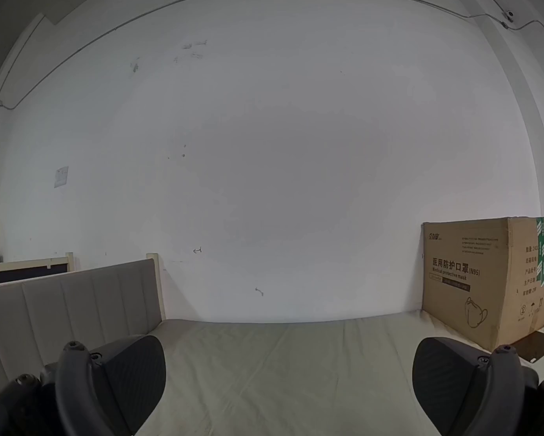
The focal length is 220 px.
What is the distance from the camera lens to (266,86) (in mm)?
1205

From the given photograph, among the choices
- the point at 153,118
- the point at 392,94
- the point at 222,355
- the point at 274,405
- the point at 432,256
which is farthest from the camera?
the point at 153,118

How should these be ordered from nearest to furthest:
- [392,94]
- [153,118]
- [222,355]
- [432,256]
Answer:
[222,355], [432,256], [392,94], [153,118]

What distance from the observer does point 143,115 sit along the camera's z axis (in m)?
1.278

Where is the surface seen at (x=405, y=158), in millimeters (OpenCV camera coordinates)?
(754, -354, 1095)

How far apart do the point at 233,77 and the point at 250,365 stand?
1.518 metres

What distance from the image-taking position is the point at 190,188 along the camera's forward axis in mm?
1204

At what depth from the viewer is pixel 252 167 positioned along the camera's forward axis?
46.37 inches

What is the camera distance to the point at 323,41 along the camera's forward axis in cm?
119.6

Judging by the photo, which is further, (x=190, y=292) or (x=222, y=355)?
(x=190, y=292)

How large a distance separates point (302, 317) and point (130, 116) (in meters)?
1.731

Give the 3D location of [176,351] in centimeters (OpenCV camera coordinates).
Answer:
(-40.4, 53.6, 75.8)

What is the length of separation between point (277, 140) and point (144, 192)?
0.851 metres

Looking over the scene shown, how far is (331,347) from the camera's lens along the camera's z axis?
76.6 cm

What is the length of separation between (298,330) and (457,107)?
1.759 metres

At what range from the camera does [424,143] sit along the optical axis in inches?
42.69

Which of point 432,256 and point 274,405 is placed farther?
point 432,256

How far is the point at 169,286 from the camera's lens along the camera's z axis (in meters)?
1.176

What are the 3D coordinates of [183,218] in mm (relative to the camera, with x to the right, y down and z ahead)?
(-495, -1, 1196)

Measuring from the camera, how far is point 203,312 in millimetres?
1147

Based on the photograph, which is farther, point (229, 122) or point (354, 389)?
point (229, 122)

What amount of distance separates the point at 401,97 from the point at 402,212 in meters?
0.743

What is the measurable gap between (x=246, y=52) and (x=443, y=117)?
4.519 feet
